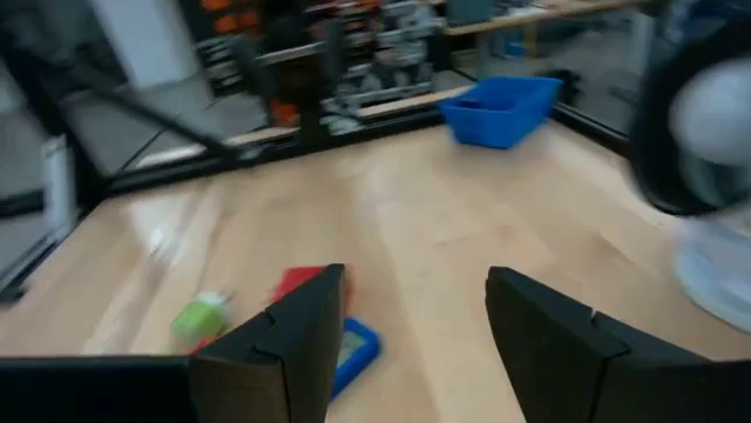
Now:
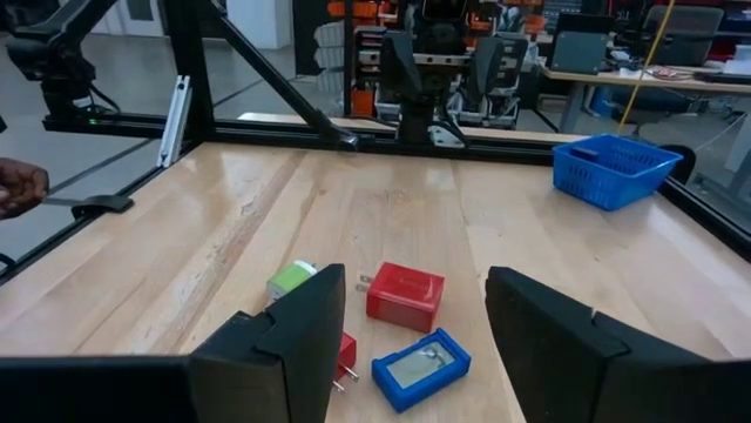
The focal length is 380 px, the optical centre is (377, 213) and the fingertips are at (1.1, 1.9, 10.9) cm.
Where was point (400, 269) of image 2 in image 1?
[304, 271]
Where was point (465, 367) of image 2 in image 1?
[375, 348]
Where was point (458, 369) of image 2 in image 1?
[369, 351]
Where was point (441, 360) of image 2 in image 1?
[353, 348]
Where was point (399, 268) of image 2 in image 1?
[306, 270]
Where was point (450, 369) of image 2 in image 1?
[362, 353]
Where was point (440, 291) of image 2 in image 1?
[352, 280]
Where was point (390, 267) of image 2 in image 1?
[294, 271]
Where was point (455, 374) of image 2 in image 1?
[368, 356]
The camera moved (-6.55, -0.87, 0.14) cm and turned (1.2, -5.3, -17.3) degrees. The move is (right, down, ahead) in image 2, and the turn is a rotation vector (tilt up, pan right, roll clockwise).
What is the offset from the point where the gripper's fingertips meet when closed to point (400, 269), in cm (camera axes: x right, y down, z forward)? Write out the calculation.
In image 1: (304, 271)
Lens distortion: small
Without the rotation = (304, 271) rotated by (-1.2, 5.3, 17.3) degrees = (324, 259)
Shift in x = 324 - 400 = -76 px
Pixels from centre = 324 - 377 = -53 px
Depth = (focal length * move right - pixels from centre * move ahead) / shift = (380 * (-6.55) - (-53) * 0.14) / (-76) = (-2489 - (-7.42)) / (-76) = -2481.58 / (-76) = 32.7 cm
Right of the camera = (x - centre x) * depth / focal length = (400 - 377) * 32.7 / 380 = 2.0 cm
Down from the camera = (y - centre y) * depth / focal length = (269 - 213) * 32.7 / 380 = 4.8 cm
From the fingertips = (right, down, depth) - fingertips = (2.0, 4.8, 32.7) - (1.1, 1.9, 10.9) = (0.9, 2.9, 21.8) cm
Between the fingers? no
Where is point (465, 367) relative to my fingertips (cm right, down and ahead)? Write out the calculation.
In image 1: (375, 348)
Lens distortion: small
Without the rotation = (375, 348) rotated by (-1.2, 5.3, 17.3) degrees = (368, 355)
Shift in x = 368 - 465 = -97 px
Pixels from centre = 368 - 377 = -9 px
Depth = (focal length * move right - pixels from centre * move ahead) / shift = (380 * (-6.55) - (-9) * 0.14) / (-97) = (-2489 - (-1.26)) / (-97) = -2487.74 / (-97) = 25.6 cm
Right of the camera = (x - centre x) * depth / focal length = (465 - 377) * 25.6 / 380 = 5.9 cm
Down from the camera = (y - centre y) * depth / focal length = (367 - 213) * 25.6 / 380 = 10.4 cm
From the fingertips = (right, down, depth) - fingertips = (5.9, 10.4, 25.6) - (1.1, 1.9, 10.9) = (4.8, 8.5, 14.7) cm
Between the fingers? no
